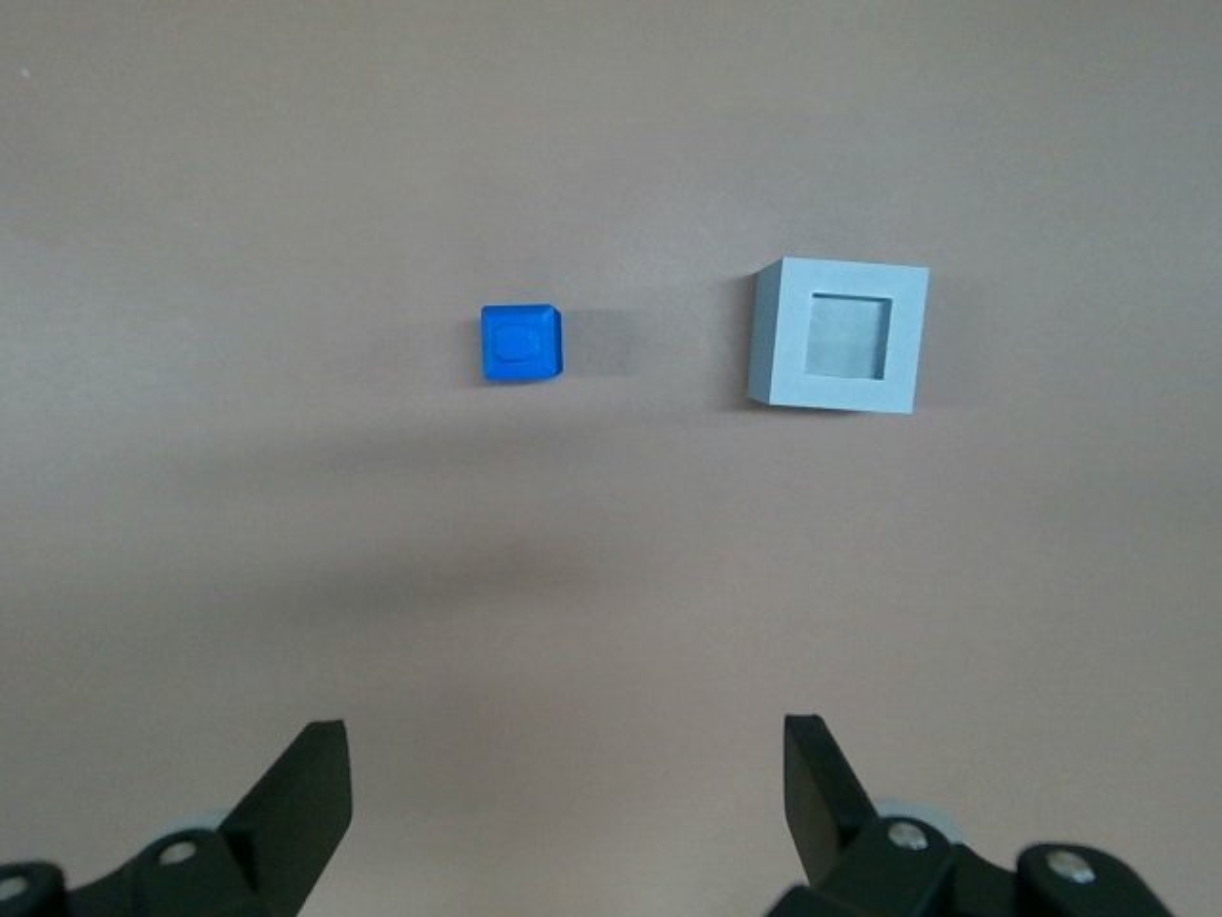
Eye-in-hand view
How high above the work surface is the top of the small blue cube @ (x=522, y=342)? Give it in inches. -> 3.2 inches
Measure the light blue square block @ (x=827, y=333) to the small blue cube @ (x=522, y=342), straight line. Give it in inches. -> 7.5 inches
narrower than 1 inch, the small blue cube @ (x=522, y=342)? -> nope
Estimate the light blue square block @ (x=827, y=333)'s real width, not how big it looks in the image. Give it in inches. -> 4.1 inches
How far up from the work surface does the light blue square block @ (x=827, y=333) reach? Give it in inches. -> 3.1 inches
